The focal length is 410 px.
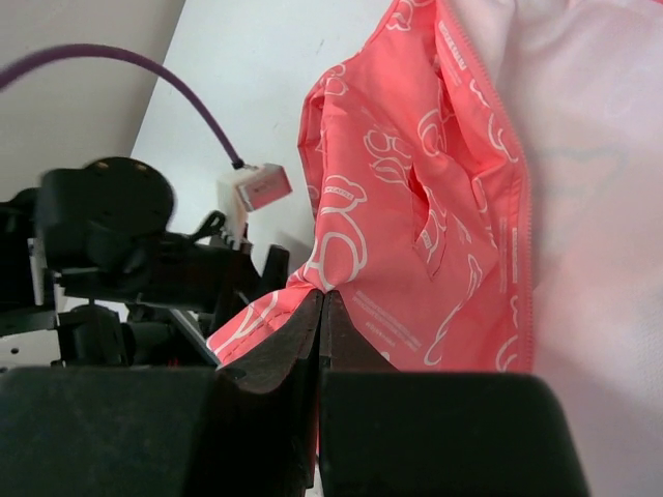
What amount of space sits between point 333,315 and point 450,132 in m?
0.248

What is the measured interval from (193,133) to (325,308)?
0.533m

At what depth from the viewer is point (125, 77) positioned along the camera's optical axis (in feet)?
2.101

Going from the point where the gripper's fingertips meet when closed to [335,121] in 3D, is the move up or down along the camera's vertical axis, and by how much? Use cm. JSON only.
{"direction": "up", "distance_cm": 9.2}

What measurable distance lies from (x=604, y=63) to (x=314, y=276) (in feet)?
0.945

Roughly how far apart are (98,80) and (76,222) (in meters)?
0.510

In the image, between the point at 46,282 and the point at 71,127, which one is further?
the point at 71,127

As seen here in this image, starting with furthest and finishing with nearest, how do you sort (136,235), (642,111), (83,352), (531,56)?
(83,352), (531,56), (642,111), (136,235)

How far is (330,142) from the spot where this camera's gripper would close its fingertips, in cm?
10.6

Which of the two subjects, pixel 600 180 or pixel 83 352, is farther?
pixel 83 352

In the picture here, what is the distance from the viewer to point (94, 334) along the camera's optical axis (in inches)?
17.44

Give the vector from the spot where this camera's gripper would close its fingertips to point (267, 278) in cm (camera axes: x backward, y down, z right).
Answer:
(-16.0, 0.6, -5.0)

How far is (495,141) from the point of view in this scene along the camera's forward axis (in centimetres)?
28.9

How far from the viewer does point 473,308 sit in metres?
0.267

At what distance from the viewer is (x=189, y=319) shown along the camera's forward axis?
1.799 ft

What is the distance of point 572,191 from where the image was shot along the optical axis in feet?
0.991

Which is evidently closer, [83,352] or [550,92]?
[550,92]

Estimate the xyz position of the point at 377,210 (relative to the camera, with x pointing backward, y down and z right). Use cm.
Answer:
(-19.9, -1.7, 1.8)

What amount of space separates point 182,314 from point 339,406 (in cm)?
57.1

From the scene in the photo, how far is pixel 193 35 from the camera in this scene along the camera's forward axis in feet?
1.975

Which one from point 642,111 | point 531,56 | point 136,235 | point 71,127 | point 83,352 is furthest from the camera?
point 71,127

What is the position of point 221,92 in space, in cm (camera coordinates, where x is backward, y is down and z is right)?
(-55.0, -20.8, -16.3)

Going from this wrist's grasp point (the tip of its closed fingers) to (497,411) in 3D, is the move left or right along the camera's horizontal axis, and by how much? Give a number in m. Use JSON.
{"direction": "right", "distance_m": 0.018}

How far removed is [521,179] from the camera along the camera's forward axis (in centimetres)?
28.9

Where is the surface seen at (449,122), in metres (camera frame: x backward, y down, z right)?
(-0.317, -0.096, 0.085)

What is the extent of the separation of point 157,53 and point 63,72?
141mm

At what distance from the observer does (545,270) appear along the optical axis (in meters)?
0.308
